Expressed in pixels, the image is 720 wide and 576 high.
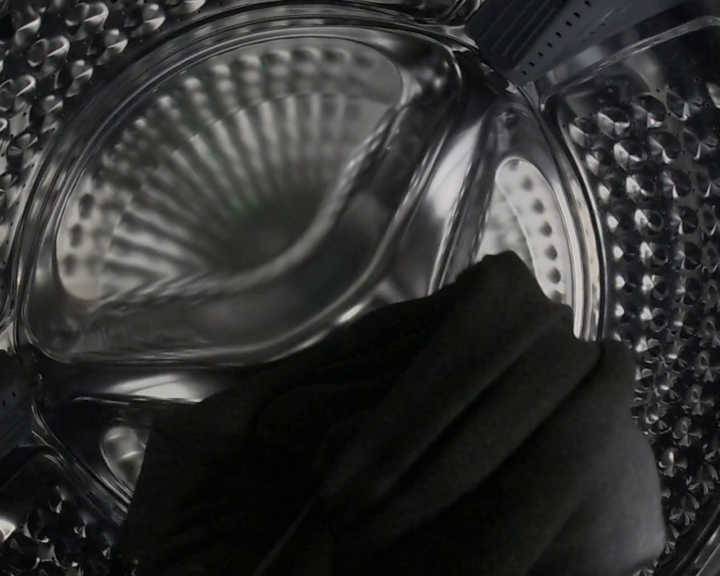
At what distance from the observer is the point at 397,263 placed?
16.7 cm

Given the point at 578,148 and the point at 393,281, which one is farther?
the point at 578,148

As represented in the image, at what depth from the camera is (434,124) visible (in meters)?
0.19

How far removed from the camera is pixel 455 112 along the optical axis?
19.6cm

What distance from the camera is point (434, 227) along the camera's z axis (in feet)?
0.58

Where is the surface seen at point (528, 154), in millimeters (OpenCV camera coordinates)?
(144, -119, 224)

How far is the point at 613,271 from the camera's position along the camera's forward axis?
0.22 meters

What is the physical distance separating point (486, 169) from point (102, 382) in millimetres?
318

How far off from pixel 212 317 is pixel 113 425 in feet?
0.43

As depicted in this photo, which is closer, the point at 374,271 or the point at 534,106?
the point at 374,271

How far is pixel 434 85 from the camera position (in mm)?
197

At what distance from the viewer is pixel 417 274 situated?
0.552ft

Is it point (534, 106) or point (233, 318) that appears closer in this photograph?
point (233, 318)

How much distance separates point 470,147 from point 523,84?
8.5 centimetres

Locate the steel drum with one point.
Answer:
(226,194)

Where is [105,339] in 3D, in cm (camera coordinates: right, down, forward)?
(-17.1, 2.9, 15.5)

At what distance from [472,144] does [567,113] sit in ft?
0.34

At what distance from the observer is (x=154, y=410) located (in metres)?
0.16
